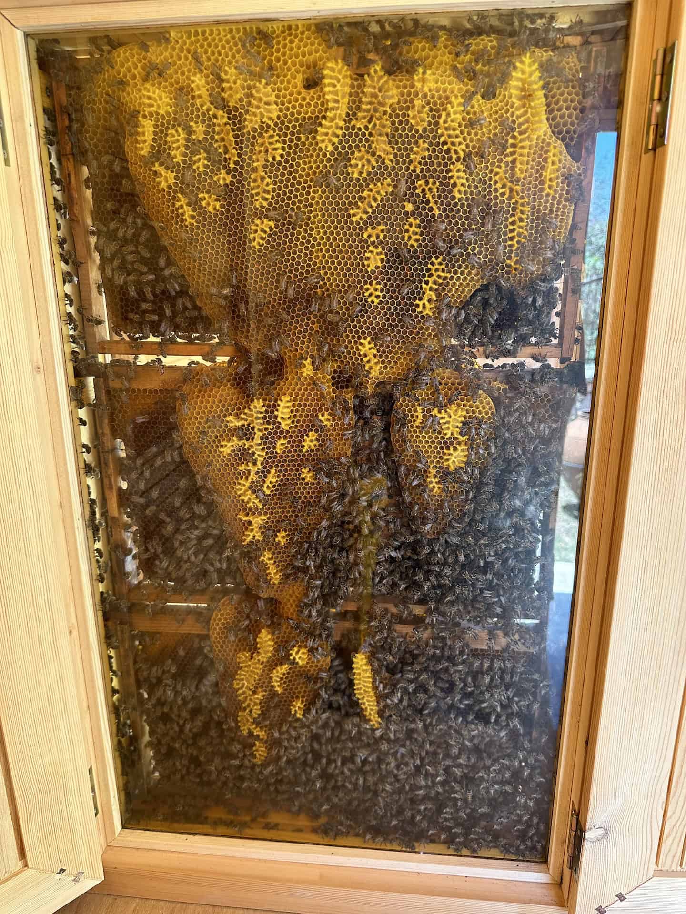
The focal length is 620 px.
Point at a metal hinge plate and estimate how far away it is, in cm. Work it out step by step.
Location: (660, 98)
Opposite edges: (653, 149), (670, 45)
Size in the image = √((670 − 653)² + (149 − 45)²) = 105 px
True size ≈ 5.5 cm
Distance from the camera = focal length × true size / size in the image = 620 × 5.5 / 105 = 32.5 cm
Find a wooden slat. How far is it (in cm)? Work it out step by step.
Location: (232, 350)
Opposite edges: (101, 346), (561, 350)
Size in the image = √((561 − 101)² + (350 − 346)²) = 460 px
True size ≈ 30.5 cm
Distance from the camera = focal length × true size / size in the image = 620 × 30.5 / 460 = 41.1 cm
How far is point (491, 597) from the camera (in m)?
0.42
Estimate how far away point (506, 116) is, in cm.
36.4
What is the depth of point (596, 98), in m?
0.35
